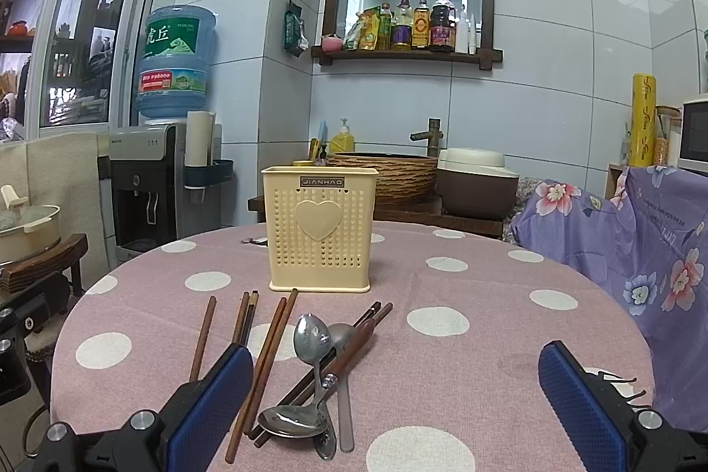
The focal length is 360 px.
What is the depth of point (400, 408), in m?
0.252
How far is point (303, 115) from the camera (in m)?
1.371
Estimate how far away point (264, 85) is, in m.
1.052
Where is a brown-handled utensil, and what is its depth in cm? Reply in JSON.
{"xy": [212, 302], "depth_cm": 38.3}
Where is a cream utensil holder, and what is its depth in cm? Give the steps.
Pixel: (318, 211)
Edges: (267, 228), (370, 230)
Apparent size = √((370 - 267)² + (230 - 228)²) = 103 px
True size ≈ 12.9 cm
Distance from the camera = focal length · true size / apparent size = 360 · 12.9 / 103 = 45.1 cm
